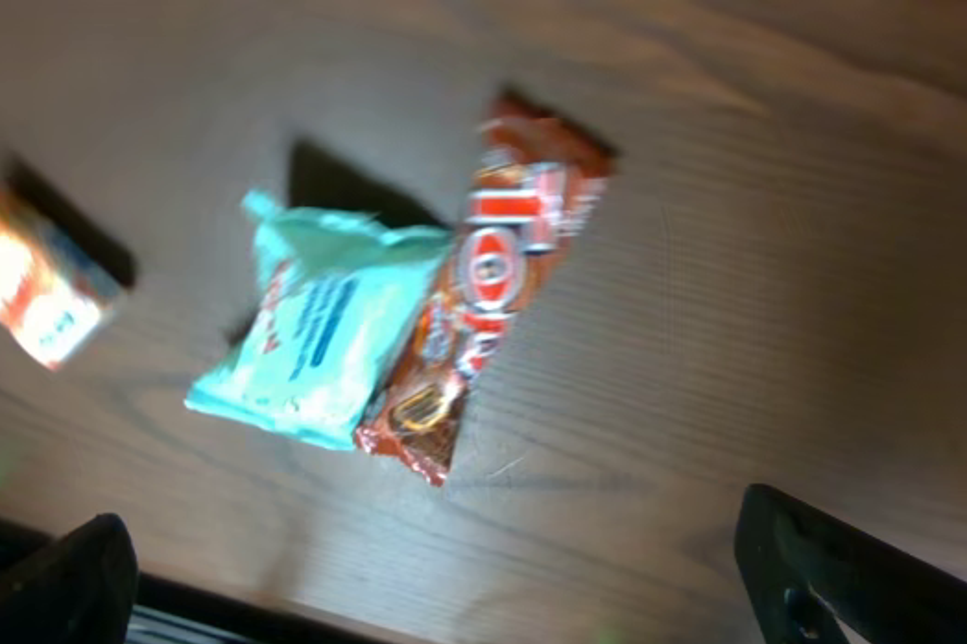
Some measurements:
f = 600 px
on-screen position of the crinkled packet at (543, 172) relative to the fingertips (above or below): above
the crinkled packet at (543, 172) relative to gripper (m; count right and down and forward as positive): +0.046, -0.032, +0.153
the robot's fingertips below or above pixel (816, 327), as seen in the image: below
